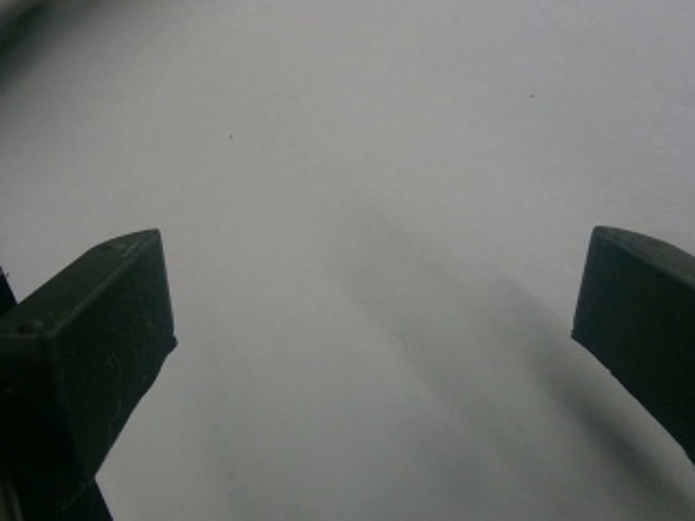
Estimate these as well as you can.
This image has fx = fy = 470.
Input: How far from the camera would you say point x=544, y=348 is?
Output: 0.121 meters.
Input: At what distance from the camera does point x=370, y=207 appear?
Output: 0.154 meters.
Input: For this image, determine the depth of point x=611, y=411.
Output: 0.111 meters.
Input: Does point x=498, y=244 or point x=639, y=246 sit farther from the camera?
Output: Point x=498, y=244.
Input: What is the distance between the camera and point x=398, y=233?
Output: 0.147 meters.
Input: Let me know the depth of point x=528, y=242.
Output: 0.132 meters.
